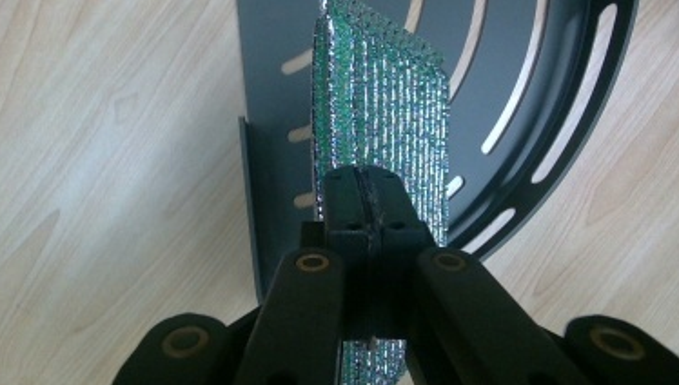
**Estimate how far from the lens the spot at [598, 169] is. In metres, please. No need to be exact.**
around 0.27 m

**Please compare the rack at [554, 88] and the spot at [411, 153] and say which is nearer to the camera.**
the spot at [411, 153]

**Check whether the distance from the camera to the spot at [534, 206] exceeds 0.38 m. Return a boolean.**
false

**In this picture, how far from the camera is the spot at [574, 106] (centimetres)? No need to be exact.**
around 26 cm

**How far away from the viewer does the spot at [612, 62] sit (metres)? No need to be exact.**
around 0.23 m

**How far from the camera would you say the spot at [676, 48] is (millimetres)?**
around 265 mm

